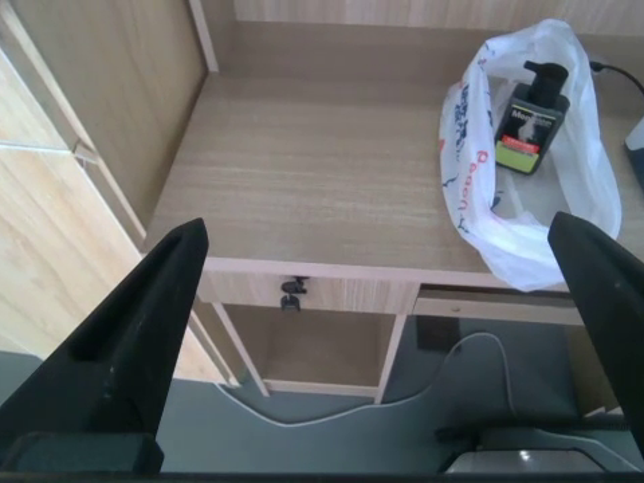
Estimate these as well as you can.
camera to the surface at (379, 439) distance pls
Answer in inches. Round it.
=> about 41 inches
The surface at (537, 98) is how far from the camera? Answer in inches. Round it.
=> about 19 inches
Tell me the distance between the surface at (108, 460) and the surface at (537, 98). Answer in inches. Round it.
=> about 21 inches
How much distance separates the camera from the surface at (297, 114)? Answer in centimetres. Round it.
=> about 62 centimetres
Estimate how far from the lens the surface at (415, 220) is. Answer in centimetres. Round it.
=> about 51 centimetres
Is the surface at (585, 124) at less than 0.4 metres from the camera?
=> no
